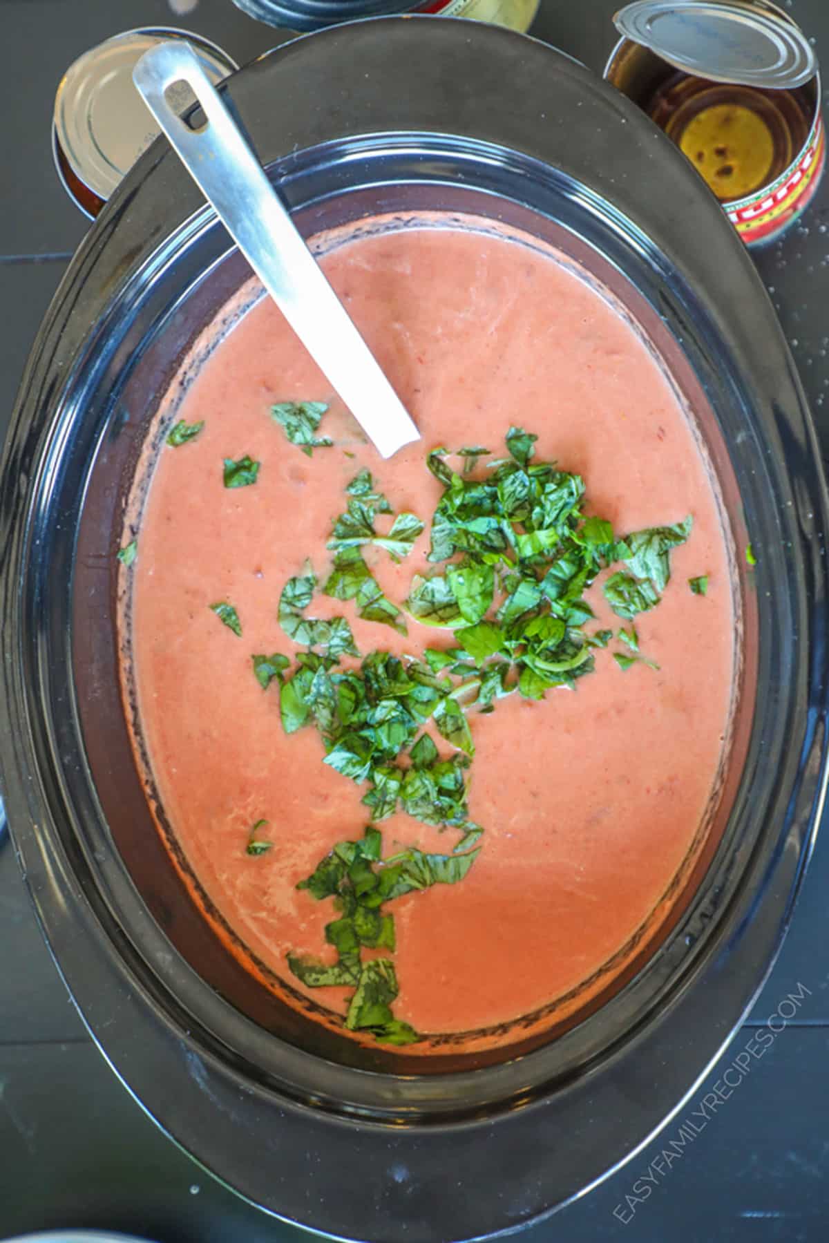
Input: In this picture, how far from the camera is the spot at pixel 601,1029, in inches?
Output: 18.5 inches
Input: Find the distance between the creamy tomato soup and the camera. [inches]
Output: 20.2 inches
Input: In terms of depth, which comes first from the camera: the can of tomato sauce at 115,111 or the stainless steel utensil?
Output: the stainless steel utensil
